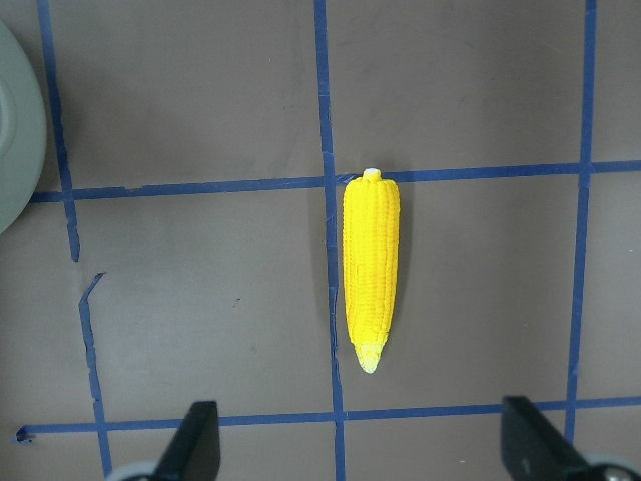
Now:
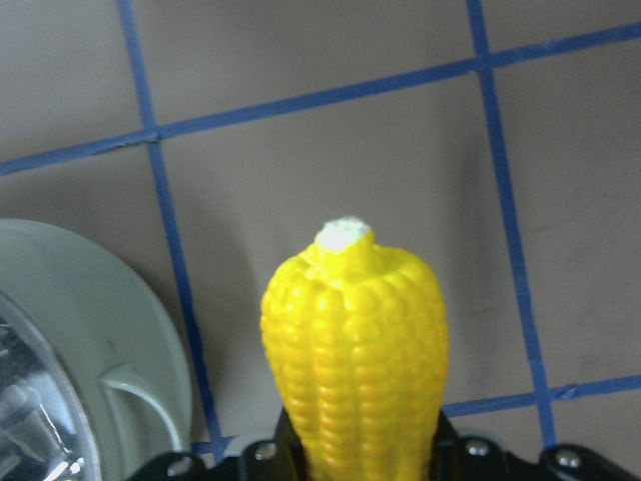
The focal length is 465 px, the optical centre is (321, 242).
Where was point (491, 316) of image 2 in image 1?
[298, 112]
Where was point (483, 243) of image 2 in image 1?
[298, 49]
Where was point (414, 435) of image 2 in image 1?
moved
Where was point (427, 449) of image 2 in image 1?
on the gripper
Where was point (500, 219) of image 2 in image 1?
[313, 32]
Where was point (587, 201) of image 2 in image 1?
[380, 26]
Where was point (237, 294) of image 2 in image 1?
[95, 67]
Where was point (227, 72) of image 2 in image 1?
out of view
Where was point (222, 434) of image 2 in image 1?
[76, 188]
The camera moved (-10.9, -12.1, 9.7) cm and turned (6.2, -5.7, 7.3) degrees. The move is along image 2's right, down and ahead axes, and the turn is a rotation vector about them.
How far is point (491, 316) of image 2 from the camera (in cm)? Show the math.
Match in image 1: (298, 112)
Lens distortion: small
Without the rotation = (298, 112) rotated by (-6.2, 5.7, -7.3) degrees = (331, 166)
Shift in x = 331 − 491 = -160 px
Pixels from centre = 331 − 321 = 10 px
Depth = (focal length × move right − pixels from centre × move ahead) ÷ shift = (465 × (-10.9) − 10 × 9.7) ÷ (-160) = (-5068.5 − 97) ÷ (-160) = -5165.5 ÷ (-160) = 32.3 cm
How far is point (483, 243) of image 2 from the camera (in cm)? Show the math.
Match in image 1: (298, 49)
Lens distortion: small
Without the rotation = (298, 49) rotated by (-6.2, 5.7, -7.3) degrees = (324, 107)
Shift in x = 324 − 483 = -159 px
Pixels from centre = 324 − 321 = 3 px
Depth = (focal length × move right − pixels from centre × move ahead) ÷ shift = (465 × (-10.9) − 3 × 9.7) ÷ (-159) = (-5068.5 − 29.1) ÷ (-159) = -5097.6 ÷ (-159) = 32.1 cm
